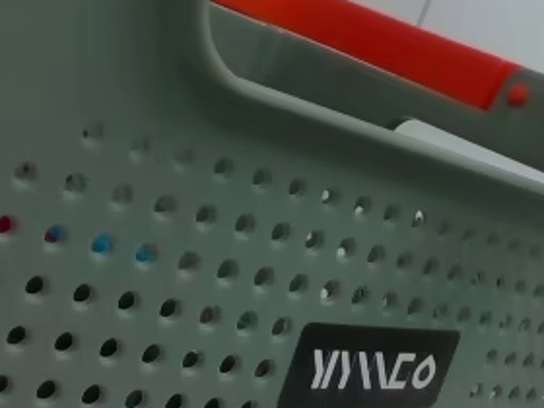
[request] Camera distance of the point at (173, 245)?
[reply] About 23.1 cm
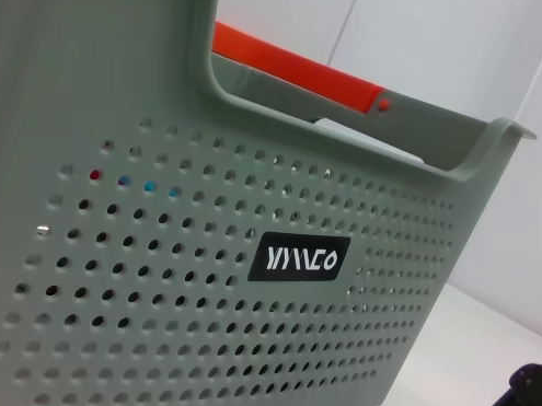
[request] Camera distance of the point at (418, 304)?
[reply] About 38.6 cm
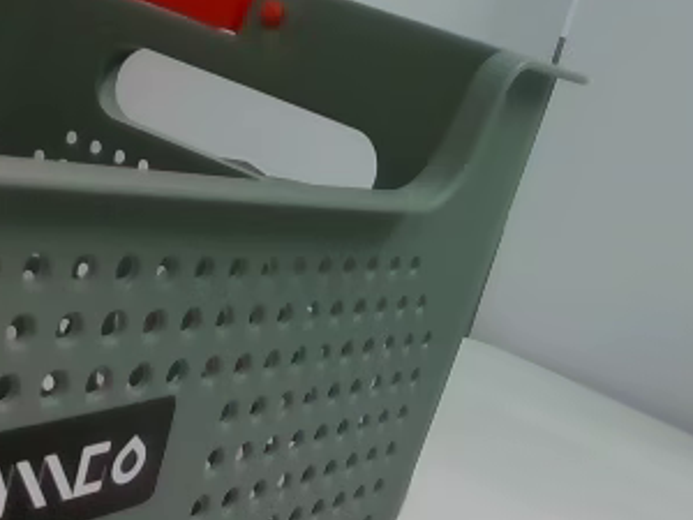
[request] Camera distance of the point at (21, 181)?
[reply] About 20.8 cm
